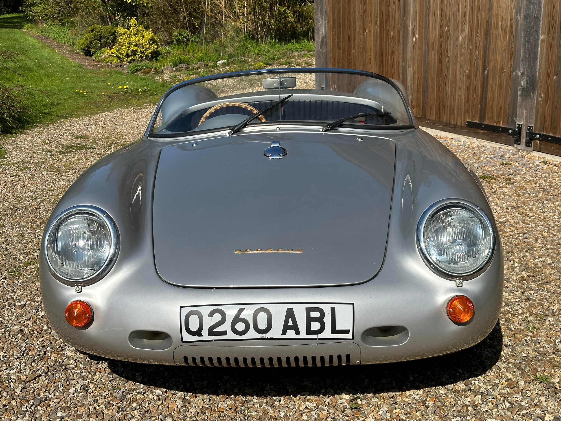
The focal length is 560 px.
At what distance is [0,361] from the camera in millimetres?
2756

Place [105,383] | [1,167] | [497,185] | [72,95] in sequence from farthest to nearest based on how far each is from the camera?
[72,95] → [1,167] → [497,185] → [105,383]

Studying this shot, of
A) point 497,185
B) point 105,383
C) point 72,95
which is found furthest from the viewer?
point 72,95

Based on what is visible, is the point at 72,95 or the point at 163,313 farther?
the point at 72,95

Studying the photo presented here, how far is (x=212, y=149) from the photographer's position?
9.50 ft

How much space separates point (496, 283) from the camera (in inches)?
83.7

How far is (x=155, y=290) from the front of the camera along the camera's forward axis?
2.07 m

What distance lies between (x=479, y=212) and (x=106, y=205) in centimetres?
154

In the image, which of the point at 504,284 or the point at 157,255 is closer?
the point at 157,255

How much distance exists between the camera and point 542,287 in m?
3.29

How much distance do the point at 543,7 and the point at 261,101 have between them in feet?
12.3

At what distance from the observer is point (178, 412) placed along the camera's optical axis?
233 centimetres

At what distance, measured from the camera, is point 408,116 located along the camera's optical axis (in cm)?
338

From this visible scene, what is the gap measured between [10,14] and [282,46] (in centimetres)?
3289

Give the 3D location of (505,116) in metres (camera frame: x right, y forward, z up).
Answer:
(2.51, 6.21, 1.04)

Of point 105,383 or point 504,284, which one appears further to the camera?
point 504,284

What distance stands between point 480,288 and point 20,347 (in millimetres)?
2278

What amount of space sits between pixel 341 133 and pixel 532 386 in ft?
5.02

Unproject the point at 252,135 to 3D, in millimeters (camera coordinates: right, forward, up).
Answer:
(-155, 3033, 409)

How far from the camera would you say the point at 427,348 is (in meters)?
2.05

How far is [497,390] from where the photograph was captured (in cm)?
238

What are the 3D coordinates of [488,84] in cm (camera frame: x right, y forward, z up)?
(237, 633, 143)

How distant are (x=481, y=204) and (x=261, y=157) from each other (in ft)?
3.42
